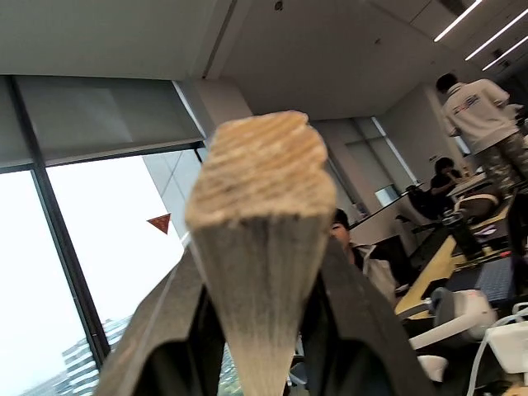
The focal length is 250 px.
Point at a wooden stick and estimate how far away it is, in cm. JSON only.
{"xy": [275, 247], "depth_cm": 5.7}
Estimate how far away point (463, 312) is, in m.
0.551
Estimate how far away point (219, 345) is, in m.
0.077
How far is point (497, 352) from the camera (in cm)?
44.8
